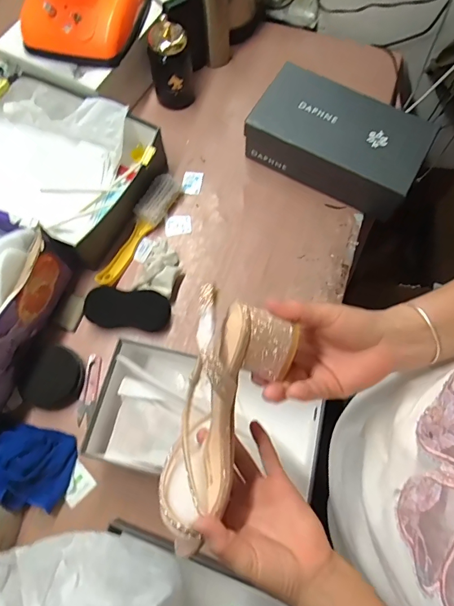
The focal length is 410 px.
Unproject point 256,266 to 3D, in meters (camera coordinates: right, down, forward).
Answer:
(0.052, -0.064, 0.701)

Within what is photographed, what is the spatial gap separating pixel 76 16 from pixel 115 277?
1.421ft

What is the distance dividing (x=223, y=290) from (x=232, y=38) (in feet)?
1.818

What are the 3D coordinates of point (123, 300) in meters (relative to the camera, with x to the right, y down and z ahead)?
(-0.164, -0.006, 0.659)

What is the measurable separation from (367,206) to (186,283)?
0.341 metres

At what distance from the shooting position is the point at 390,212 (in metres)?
0.679

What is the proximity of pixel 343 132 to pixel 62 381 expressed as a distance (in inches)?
23.66

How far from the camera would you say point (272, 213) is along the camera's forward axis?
2.397 ft

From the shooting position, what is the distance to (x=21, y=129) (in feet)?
2.312

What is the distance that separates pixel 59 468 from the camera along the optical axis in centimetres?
59.9

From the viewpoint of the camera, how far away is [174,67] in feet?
2.390

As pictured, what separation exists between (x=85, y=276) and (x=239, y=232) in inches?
10.85

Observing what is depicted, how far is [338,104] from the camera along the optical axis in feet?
2.192

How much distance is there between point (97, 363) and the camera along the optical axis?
0.657 metres

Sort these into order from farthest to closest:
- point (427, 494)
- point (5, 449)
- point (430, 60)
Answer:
point (430, 60), point (5, 449), point (427, 494)

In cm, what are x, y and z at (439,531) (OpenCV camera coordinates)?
(13.4, 14.3, 26.0)

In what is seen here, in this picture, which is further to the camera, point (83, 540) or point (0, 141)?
point (0, 141)

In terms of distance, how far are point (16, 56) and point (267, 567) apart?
2.794ft

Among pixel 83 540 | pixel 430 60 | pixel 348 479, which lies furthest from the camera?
pixel 430 60

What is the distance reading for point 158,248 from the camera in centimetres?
71.2

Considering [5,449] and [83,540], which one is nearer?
[83,540]

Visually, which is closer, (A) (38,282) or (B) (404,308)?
(B) (404,308)

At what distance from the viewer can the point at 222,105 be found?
0.865 metres
